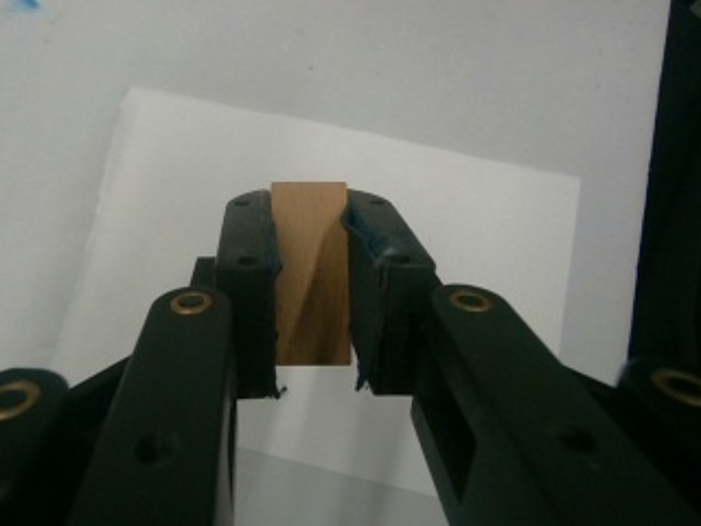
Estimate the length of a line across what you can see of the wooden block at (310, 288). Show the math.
Actual size: about 4.0 cm
Endpoints: (308, 182), (312, 364)
Apparent size = sqrt((312 - 308)^2 + (364 - 182)^2) = 182 px
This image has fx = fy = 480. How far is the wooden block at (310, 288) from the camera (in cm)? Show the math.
Distance = focal length * actual size / apparent size = 480 * 4.0 / 182 = 10.5 cm
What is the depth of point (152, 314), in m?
0.075
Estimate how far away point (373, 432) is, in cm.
13.8
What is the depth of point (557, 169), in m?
0.155
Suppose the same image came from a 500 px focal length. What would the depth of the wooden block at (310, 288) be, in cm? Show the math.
Distance = focal length * actual size / apparent size = 500 * 4.0 / 182 = 11.0 cm
